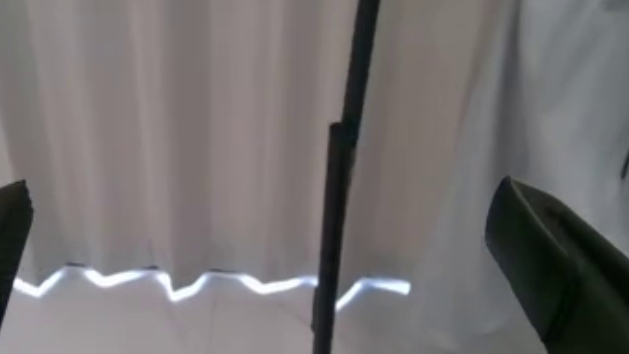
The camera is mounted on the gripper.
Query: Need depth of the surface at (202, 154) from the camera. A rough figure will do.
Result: 145 centimetres
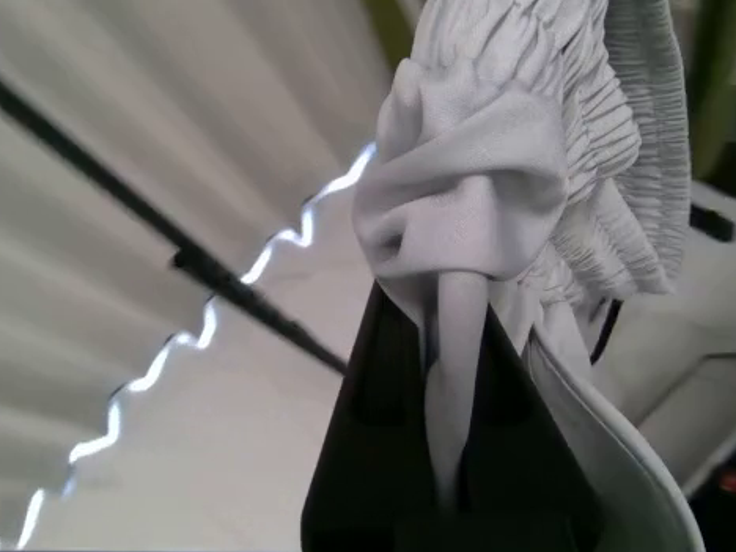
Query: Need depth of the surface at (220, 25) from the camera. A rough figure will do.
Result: 109 centimetres
